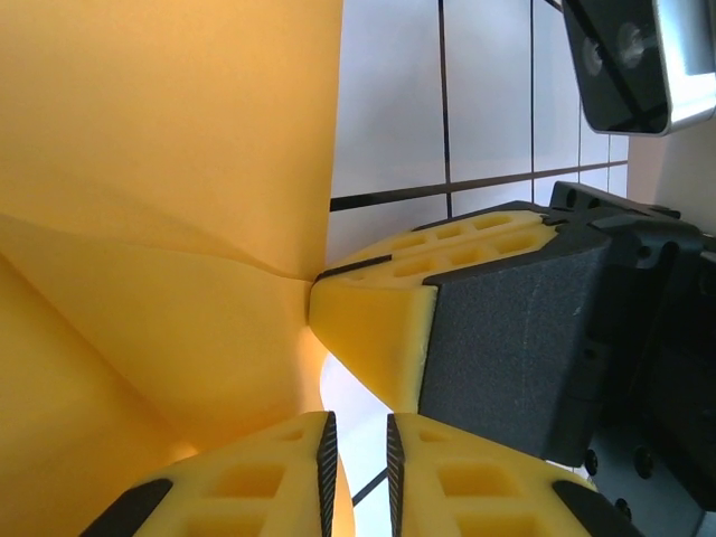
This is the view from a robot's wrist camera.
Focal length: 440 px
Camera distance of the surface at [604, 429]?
112 millimeters.
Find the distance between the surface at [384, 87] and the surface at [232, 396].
107 millimeters.
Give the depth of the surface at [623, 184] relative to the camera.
461 millimeters.
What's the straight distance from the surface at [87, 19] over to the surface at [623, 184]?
507 millimeters.
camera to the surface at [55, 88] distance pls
77 millimeters.
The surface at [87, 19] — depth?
80 millimeters.
